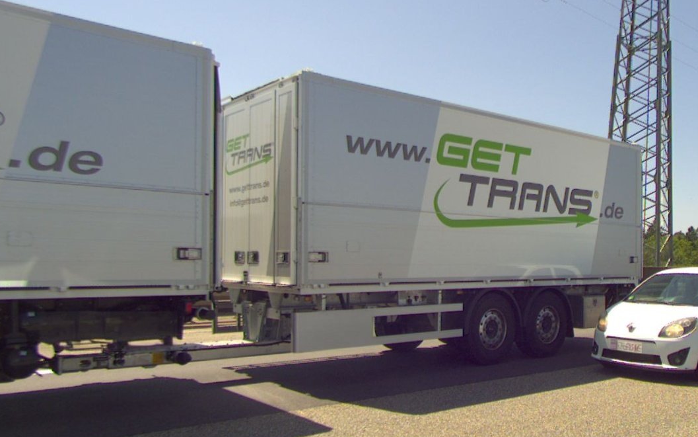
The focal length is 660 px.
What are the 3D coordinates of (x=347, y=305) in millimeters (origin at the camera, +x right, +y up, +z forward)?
(-14, -1166, 9140)

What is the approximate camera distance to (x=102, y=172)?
21.5 feet

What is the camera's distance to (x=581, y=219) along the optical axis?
1059 centimetres

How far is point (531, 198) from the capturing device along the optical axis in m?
9.94

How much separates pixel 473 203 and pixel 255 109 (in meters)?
3.21

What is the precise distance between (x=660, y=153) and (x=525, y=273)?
208 feet

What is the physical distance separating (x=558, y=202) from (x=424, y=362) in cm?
338

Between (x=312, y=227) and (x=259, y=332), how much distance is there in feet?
5.81

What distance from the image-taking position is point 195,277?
6.97 m

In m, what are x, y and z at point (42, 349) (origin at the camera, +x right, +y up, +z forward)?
(-3.16, -1.32, 7.22)

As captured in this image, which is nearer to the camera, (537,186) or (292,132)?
(292,132)

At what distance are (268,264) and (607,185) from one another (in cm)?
627

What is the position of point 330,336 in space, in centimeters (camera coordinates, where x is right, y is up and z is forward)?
(-24, -157, 909)

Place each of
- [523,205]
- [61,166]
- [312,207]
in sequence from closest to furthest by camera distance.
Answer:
[61,166] → [312,207] → [523,205]

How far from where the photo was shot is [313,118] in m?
7.82

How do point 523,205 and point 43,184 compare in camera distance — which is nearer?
point 43,184

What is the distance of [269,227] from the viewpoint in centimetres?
833

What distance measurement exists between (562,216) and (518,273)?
4.57 feet

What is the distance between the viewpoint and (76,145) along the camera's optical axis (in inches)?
255

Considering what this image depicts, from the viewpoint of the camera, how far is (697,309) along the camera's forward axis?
318 inches

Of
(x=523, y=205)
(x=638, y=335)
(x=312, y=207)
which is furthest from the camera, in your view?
(x=523, y=205)

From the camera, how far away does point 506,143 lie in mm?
9602

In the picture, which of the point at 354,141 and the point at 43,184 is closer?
the point at 43,184
